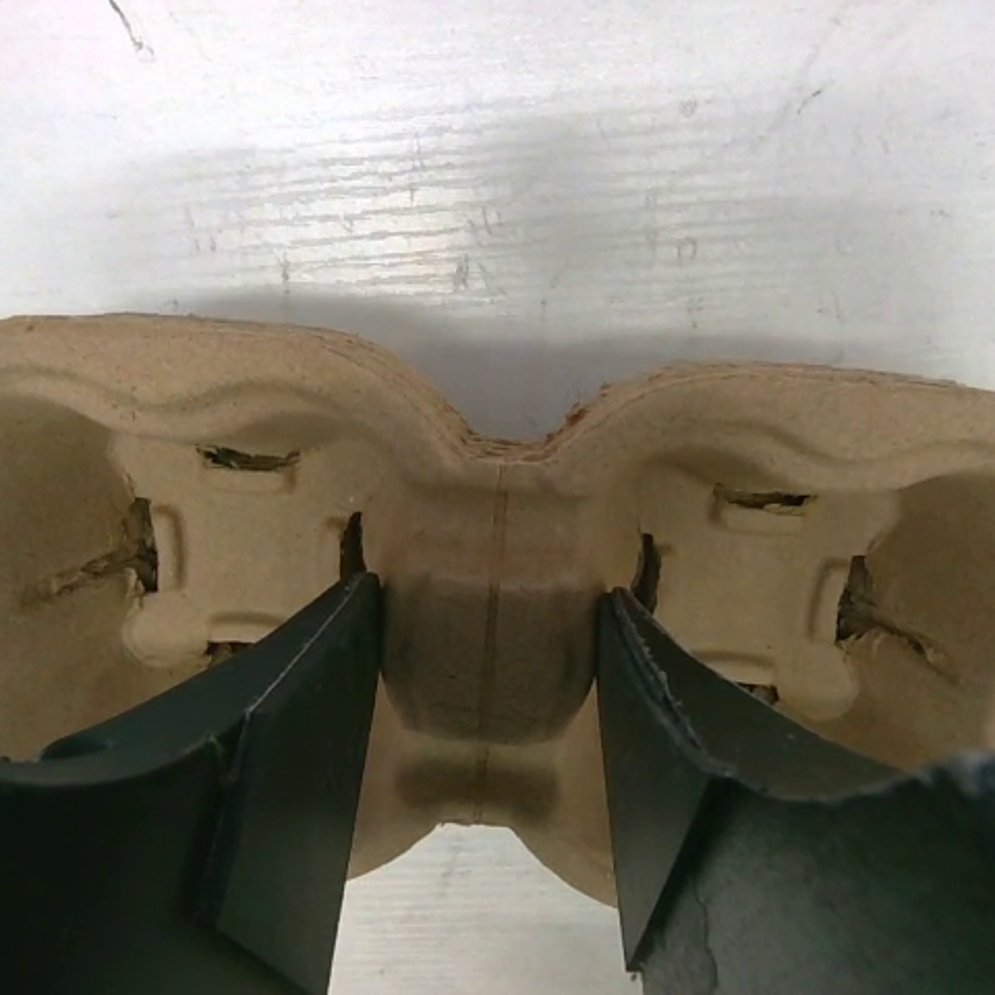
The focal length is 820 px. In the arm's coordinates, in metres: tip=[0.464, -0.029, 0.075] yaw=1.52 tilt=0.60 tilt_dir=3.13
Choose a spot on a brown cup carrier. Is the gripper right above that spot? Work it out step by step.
Brown cup carrier: pixel (100, 502)
Where the gripper would land: (486, 600)
Gap right in the image ≈ -0.082 m
Gap up in the image ≈ 0.012 m
Image right, in the arm's axes = (cos(yaw), sin(yaw)) = (cos(1.52), sin(1.52)) = (0.051, 0.999)
Image up, in the arm's axes = (-sin(yaw), cos(yaw)) = (-0.999, 0.051)
Move = gap right × image right + gap up × image up = -0.082 × (0.051, 0.999) + 0.012 × (-0.999, 0.051) = (-0.016, -0.081) m
Goal = tip + move = (0.464, -0.029) + (-0.016, -0.081) = (0.448, -0.110) m
Distance to move = √((-0.016)² + (-0.081)²) = 0.083 m
Lined up (within 0.02 m)? 0.083 ≥ 0.02, so no
